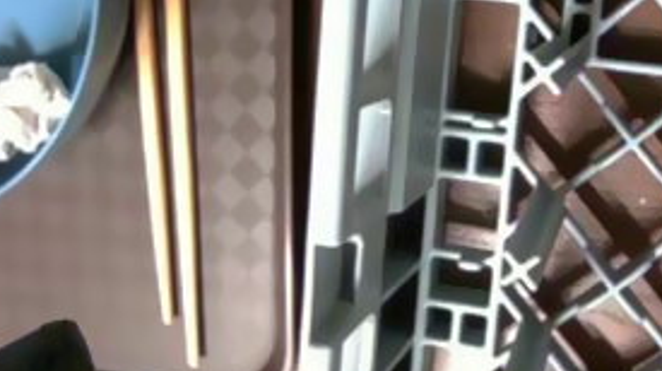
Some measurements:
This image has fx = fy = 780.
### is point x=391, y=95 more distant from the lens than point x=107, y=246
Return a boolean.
false

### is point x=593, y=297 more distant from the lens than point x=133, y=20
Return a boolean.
false

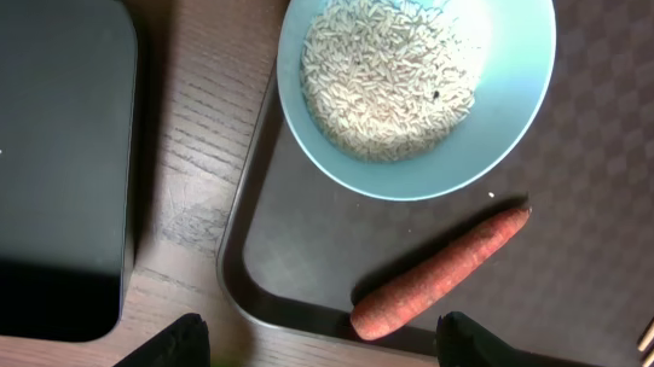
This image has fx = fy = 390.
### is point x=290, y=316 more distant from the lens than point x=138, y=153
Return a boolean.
true

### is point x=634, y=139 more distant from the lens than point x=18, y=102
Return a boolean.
true

